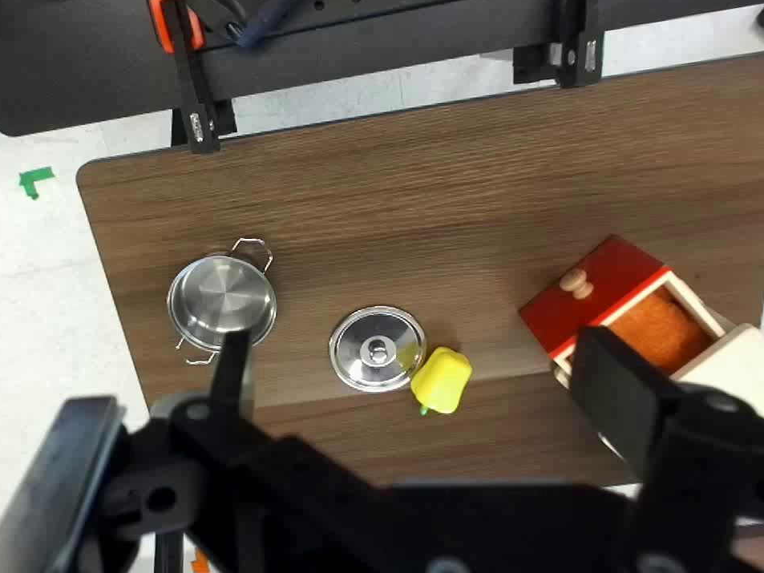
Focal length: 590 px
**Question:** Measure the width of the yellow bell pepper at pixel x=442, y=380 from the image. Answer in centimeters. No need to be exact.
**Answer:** 5 centimeters.

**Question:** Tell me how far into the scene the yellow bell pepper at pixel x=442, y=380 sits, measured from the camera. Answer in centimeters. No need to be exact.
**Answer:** 58 centimeters.

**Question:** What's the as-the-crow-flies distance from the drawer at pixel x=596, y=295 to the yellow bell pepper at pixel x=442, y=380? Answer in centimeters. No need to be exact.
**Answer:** 16 centimeters.

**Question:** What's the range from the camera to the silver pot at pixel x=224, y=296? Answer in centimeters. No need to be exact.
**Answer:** 57 centimeters.

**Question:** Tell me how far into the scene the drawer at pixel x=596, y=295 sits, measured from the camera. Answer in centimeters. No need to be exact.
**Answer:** 52 centimeters.

